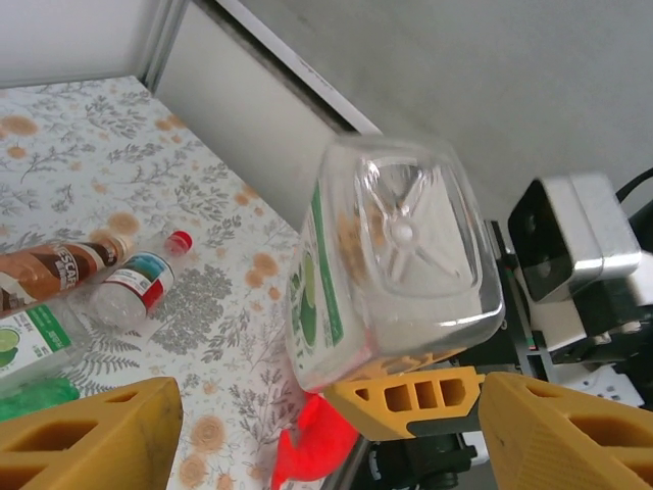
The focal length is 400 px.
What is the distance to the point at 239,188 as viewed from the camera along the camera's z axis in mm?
745

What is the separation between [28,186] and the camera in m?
0.511

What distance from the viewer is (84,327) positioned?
0.447 metres

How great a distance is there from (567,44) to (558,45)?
0.011 m

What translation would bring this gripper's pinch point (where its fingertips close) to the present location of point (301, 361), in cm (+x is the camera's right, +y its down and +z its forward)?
(-1.1, 1.6, 8.2)

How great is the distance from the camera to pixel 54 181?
537 millimetres

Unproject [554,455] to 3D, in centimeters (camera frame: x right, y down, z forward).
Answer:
(3.8, 3.4, 6.5)

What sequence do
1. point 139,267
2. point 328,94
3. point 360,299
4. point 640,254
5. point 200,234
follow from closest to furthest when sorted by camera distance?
point 360,299 → point 640,254 → point 139,267 → point 200,234 → point 328,94

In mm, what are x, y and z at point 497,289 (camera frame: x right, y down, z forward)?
(46, 12, 105)

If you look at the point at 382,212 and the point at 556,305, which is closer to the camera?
the point at 382,212

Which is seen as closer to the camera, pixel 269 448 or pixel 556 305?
pixel 556 305

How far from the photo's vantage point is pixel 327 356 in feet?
0.445

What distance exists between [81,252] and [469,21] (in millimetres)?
620

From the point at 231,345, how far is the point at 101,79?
56.1cm

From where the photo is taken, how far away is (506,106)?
62.5 cm

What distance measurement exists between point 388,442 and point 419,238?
494 millimetres

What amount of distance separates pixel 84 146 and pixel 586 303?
66.5 cm

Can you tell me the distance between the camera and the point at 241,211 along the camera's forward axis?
2.324 feet

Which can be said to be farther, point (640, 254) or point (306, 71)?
point (306, 71)

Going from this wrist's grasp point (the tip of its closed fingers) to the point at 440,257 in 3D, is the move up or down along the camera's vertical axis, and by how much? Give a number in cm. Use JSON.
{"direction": "up", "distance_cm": 3.2}

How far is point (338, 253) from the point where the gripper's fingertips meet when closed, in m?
0.037

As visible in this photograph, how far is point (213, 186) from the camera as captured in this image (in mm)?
710

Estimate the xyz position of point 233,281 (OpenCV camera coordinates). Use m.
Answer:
(-0.134, 0.054, 0.604)

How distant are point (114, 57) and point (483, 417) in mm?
908

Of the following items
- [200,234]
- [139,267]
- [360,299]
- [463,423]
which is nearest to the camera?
[360,299]

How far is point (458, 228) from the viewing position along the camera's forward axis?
109 millimetres

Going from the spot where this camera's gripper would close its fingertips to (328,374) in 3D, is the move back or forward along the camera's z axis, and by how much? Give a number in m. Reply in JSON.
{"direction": "forward", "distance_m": 0.054}
